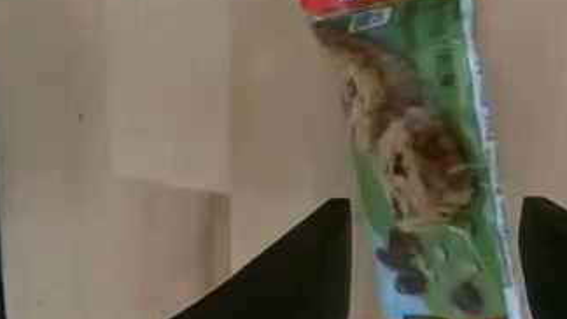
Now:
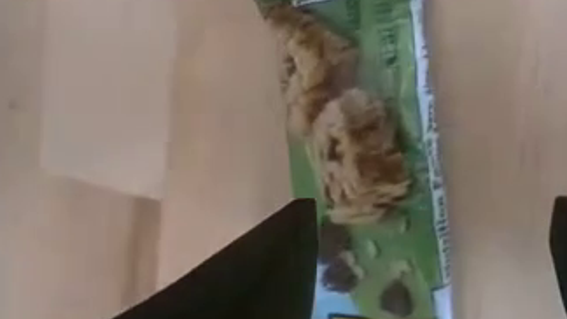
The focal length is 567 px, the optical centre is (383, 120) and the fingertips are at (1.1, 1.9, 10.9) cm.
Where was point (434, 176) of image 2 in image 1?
[496, 183]
